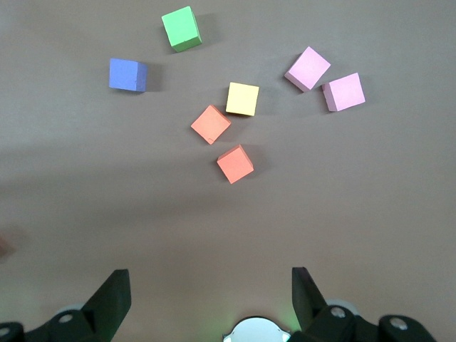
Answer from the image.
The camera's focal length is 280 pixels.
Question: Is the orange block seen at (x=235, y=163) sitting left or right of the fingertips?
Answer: right

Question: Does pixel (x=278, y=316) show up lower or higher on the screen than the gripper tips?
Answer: lower

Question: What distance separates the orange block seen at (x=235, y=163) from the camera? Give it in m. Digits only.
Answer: 0.599

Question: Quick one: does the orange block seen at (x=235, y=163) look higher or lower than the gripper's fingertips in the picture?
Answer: higher

